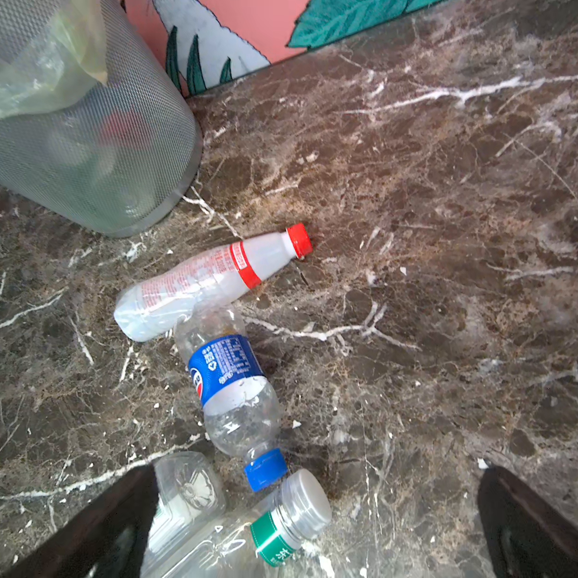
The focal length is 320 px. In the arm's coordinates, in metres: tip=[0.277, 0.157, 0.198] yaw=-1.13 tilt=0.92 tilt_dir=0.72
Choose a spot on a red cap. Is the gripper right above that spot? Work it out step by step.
Red cap: at (298, 235)
Going straight down, the gripper lands at: (394, 461)
Error right in the picture ≈ -0.069 m
Error up in the picture ≈ 0.189 m
Picture right, in the arm's axes = (cos(yaw), sin(yaw)) = (cos(-1.13), sin(-1.13)) = (0.427, -0.904)
Picture up, in the arm's axes = (-sin(yaw), cos(yaw)) = (0.904, 0.427)
Move = error right · picture right + error up · picture up = -0.069 · (0.427, -0.904) + 0.189 · (0.904, 0.427) = (0.141, 0.143) m
Goal = tip + move = (0.277, 0.157) + (0.141, 0.143) = (0.418, 0.300) m
Length of the move = √(0.141² + 0.143²) = 0.201 m
Lined up (within 0.02 m)? 0.201 ≥ 0.02, so no
